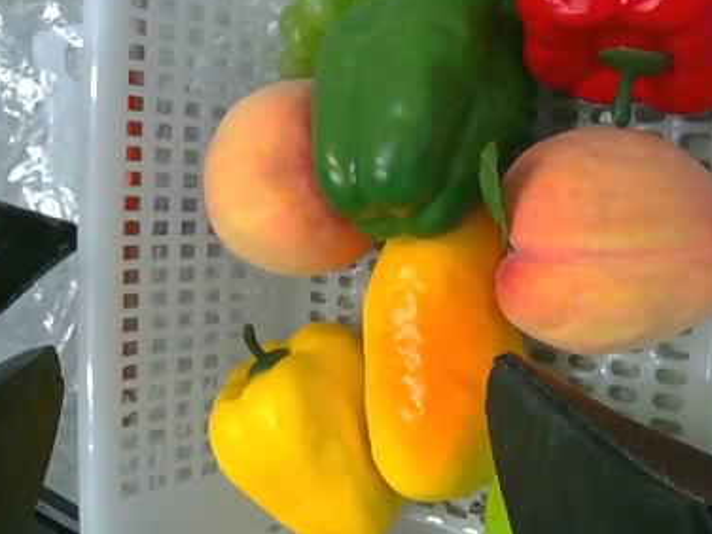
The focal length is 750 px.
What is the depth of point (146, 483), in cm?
33.2
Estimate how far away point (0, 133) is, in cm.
52.3
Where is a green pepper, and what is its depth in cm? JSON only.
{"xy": [425, 84], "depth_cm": 23.4}
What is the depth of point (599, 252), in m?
0.215
